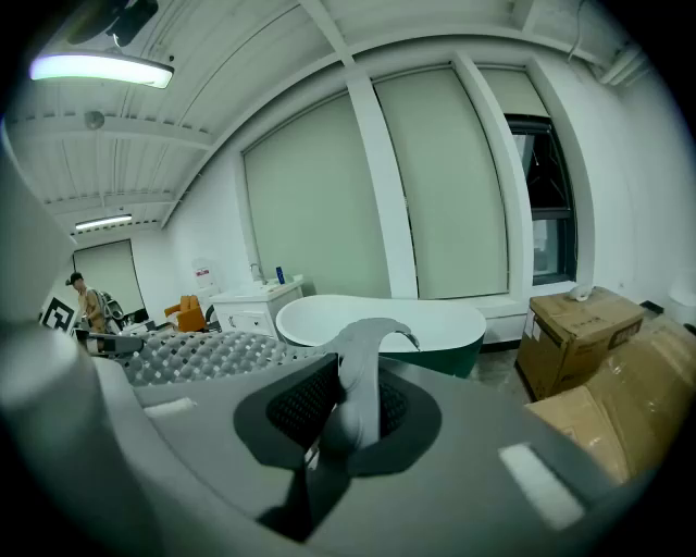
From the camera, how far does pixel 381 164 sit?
3.245 feet

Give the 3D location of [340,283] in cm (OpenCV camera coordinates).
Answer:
(-6.7, 6.4, 146.2)

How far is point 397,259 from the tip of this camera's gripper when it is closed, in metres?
1.087

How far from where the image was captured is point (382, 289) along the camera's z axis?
135.4 cm

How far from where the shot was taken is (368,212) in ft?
4.082

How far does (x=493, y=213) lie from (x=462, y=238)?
0.299 meters

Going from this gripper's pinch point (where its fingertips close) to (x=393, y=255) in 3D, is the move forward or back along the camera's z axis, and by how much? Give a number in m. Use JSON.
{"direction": "forward", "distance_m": 1.018}

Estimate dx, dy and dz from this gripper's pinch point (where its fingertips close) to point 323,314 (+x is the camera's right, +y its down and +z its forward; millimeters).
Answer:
(-180, 238, 1100)

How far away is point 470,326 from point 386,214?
2.854 feet

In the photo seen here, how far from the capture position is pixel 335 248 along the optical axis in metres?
1.403

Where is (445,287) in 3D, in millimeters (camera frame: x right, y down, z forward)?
(743, 88, 1151)

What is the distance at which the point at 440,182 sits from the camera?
3.211ft

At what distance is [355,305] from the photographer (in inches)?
47.90

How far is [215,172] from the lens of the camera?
1531 millimetres

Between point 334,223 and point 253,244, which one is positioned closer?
point 334,223

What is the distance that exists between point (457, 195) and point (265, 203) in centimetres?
174.3

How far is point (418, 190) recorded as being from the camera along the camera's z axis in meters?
1.048

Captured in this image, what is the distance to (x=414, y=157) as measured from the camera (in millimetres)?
986

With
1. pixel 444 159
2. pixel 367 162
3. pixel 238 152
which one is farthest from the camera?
pixel 238 152

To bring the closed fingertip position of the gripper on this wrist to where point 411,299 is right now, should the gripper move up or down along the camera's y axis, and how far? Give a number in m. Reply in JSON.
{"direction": "down", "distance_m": 0.111}

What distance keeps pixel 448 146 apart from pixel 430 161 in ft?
0.627

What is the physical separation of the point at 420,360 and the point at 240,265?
6.185ft

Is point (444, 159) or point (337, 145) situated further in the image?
point (337, 145)

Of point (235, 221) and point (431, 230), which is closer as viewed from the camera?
point (431, 230)

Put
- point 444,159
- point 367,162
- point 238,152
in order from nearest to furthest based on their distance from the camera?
point 444,159 < point 367,162 < point 238,152

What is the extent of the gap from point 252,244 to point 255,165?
2.934ft

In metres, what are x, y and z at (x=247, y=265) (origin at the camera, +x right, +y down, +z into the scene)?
(-1.091, -0.111, 1.611)
